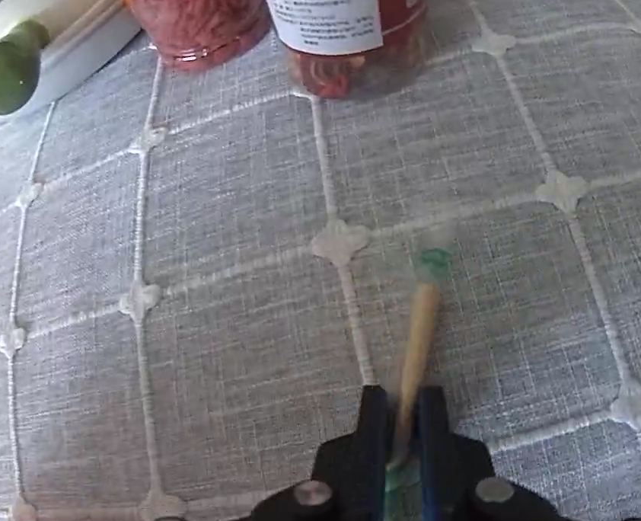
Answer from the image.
**So which is further, point column 26, row 242 or point column 530, row 103? Tell me briefly.**
Point column 26, row 242 is deeper.

**Find the distance between point column 436, row 49 and the camera. Tell me briefly.**
About 167 millimetres.

**What distance is point column 410, row 355 from the camera at? Tell me briefly.**
Maybe 124 millimetres.

**Can you tell me whether point column 57, row 249 or point column 122, row 330 is closer to the camera? Tell me briefly.**
Point column 122, row 330 is closer.

**Find the distance between point column 543, row 271 and the camera. Tell me briefly.**
Estimated at 126 millimetres.

**I'd like to know the distance between point column 26, row 242 and point column 122, row 330. Tell me briefly.**
About 80 millimetres apart.

